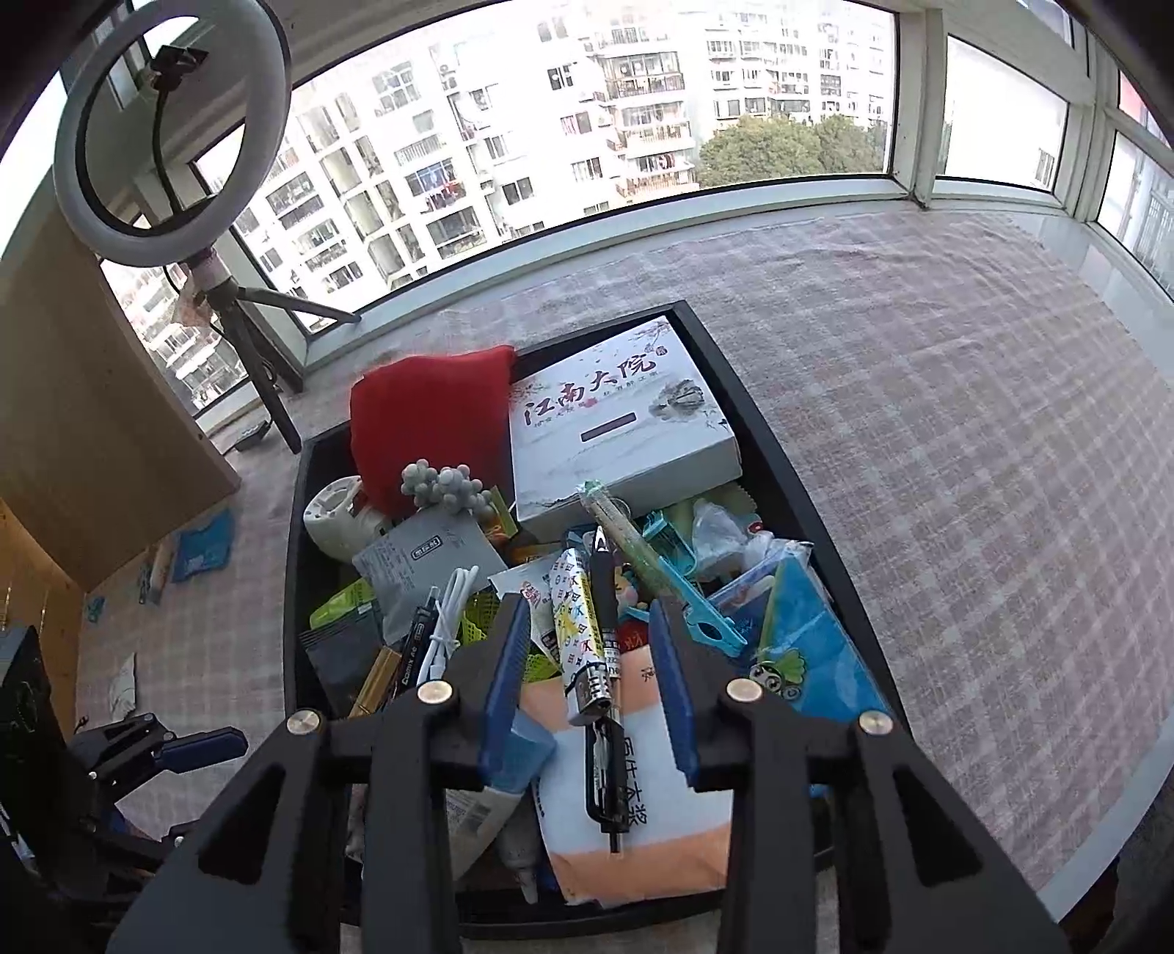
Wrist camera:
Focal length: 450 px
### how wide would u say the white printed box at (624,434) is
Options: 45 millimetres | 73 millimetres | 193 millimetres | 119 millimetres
119 millimetres

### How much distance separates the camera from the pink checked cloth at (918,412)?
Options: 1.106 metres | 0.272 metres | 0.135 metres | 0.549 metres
0.272 metres

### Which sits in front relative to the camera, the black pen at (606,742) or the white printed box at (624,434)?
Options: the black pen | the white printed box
the black pen

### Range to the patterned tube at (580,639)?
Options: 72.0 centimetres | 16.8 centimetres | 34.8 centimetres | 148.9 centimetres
16.8 centimetres

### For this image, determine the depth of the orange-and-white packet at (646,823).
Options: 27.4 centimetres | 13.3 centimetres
13.3 centimetres

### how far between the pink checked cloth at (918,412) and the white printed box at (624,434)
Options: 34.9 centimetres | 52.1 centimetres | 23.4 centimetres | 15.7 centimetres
23.4 centimetres

